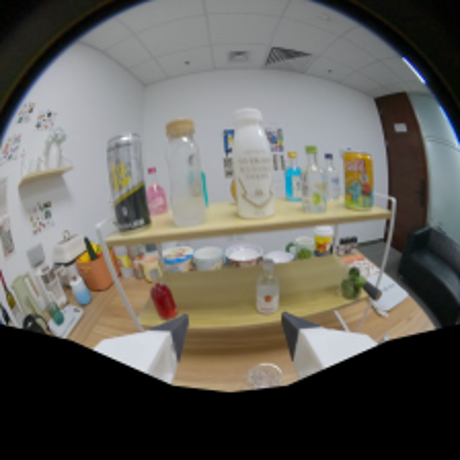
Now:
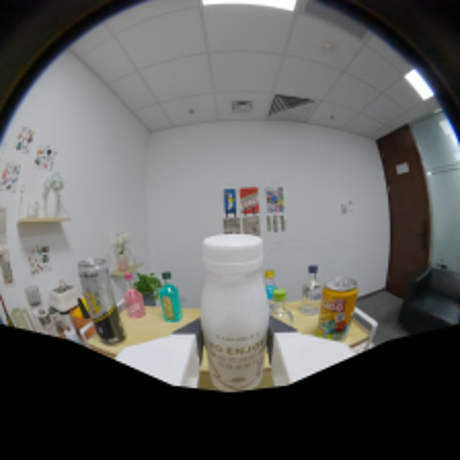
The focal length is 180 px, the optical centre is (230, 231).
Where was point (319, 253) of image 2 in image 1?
hidden
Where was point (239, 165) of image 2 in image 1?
[237, 108]
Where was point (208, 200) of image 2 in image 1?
[207, 141]
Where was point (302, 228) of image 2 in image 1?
[302, 169]
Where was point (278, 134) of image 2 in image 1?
[275, 81]
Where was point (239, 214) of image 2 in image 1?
hidden
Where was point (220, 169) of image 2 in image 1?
[218, 112]
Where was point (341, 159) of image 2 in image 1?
[339, 108]
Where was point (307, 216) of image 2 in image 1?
[306, 157]
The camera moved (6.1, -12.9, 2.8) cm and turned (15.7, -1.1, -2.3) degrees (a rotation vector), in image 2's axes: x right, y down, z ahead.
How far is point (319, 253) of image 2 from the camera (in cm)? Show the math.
Match in image 1: hidden, so can't triangulate
Depth by eye ≈ 200.2 cm
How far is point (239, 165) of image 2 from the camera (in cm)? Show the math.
Match in image 1: (237, 108)
Lens distortion: too large to triangulate
Depth by eye ≈ 198.2 cm
